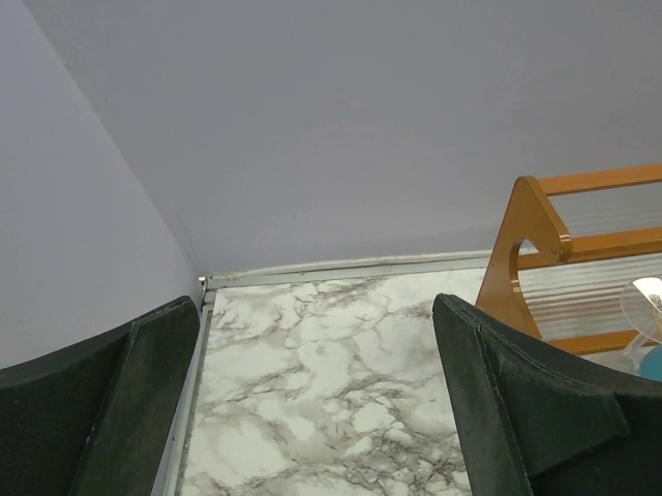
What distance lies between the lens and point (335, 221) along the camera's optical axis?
694 millimetres

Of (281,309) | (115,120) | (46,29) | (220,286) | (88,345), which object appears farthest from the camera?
(220,286)

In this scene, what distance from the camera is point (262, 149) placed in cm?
57.8

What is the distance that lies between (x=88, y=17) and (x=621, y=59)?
2.044ft

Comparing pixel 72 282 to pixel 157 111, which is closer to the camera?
pixel 72 282

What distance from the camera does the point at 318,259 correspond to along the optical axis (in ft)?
2.527

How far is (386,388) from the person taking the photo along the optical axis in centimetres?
60.7

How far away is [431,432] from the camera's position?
1.838 ft

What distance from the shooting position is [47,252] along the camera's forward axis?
40.9cm

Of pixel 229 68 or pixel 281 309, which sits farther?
pixel 281 309

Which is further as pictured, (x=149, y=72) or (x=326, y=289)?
(x=326, y=289)

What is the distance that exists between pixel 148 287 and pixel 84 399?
56.5 centimetres

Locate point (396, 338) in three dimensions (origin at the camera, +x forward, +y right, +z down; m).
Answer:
(0.657, 0.100, 0.138)

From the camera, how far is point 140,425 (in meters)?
0.104

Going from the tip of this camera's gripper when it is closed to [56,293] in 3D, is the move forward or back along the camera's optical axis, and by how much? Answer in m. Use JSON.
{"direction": "forward", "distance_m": 0.267}

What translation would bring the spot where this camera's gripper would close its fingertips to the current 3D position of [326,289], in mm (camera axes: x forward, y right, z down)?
(583, -8, 47)

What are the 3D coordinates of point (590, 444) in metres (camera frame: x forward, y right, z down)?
(0.061, 0.039, 0.029)

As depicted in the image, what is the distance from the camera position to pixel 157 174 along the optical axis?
0.594 meters

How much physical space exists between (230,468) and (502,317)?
42.2 centimetres

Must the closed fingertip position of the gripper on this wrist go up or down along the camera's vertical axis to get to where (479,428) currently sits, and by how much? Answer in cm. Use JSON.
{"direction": "down", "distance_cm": 2.8}

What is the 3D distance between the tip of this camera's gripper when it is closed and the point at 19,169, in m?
0.389

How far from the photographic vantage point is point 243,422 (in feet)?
1.945

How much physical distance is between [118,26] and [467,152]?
1.544 ft

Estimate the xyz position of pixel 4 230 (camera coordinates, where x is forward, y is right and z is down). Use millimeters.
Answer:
(361, -297, -20)

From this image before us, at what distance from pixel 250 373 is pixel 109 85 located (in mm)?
448

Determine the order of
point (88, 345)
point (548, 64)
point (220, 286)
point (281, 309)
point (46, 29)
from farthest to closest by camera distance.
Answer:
point (220, 286)
point (281, 309)
point (548, 64)
point (46, 29)
point (88, 345)

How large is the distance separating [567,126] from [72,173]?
2.098ft
